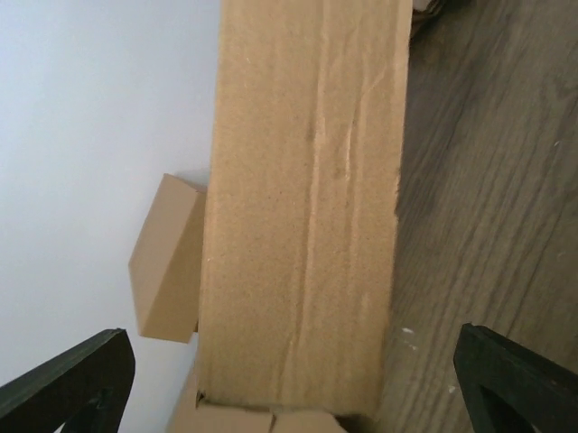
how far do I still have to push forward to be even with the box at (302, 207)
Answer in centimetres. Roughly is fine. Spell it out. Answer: one centimetre
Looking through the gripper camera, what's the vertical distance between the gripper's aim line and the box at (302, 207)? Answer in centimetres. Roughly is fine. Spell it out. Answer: four centimetres up
